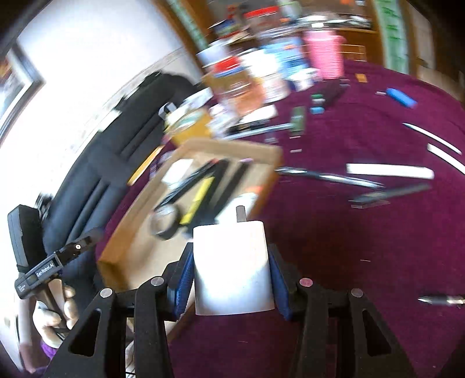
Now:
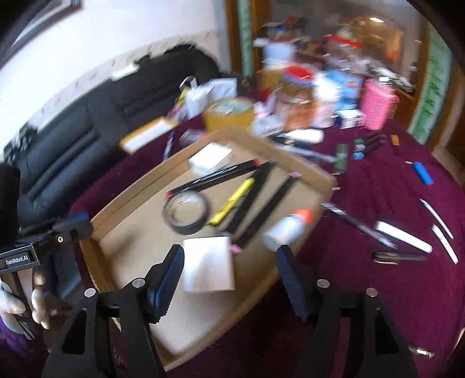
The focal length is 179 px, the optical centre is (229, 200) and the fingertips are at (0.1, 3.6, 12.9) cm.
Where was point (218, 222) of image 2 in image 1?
[188, 222]
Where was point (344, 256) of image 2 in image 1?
[312, 212]
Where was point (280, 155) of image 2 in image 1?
[228, 146]
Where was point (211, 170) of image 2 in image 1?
[179, 182]
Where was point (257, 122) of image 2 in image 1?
[213, 123]
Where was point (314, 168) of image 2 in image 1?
[259, 145]
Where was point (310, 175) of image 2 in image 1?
[256, 153]
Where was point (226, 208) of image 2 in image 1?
[193, 208]
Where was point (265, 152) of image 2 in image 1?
[218, 148]
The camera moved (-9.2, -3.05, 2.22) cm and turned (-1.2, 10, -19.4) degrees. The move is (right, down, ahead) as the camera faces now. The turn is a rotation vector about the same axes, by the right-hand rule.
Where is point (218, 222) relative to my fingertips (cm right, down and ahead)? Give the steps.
Match in image 1: (188, 222)
Lens distortion: small
With the camera's turn undone = (188, 222) rotated by (1.2, -10, 19.4) degrees = (149, 198)
Shift in x = 149 - 218 = -69 px
Pixels from centre = 149 - 229 = -80 px
Depth = (focal length × move right - pixels from centre × move ahead) / shift = (179 × (-9.2) - (-80) × 2.22) / (-69) = (-1646.8 - (-177.6)) / (-69) = -1469.2 / (-69) = 21.3 cm
Right of the camera = (x - centre x) × depth / focal length = (218 - 229) × 21.3 / 179 = -1.3 cm
Down from the camera = (y - centre y) × depth / focal length = (222 - 200) × 21.3 / 179 = 2.6 cm
From the fingertips = (right, down, depth) - fingertips = (-1.3, 2.6, 21.3) - (0.1, 3.6, 12.9) = (-1.4, -1.0, 8.4) cm
Between the fingers? no
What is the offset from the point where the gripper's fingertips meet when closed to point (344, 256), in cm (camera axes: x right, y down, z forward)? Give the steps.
Match in image 1: (312, 212)
Lens distortion: too large to triangulate
Depth ≈ 18.4 cm
Right of the camera ≈ 14.4 cm
Down from the camera ≈ 7.0 cm
From the fingertips = (right, down, depth) - fingertips = (14.4, 7.0, 18.4) - (0.1, 3.6, 12.9) = (14.3, 3.4, 5.5) cm
Between the fingers? no
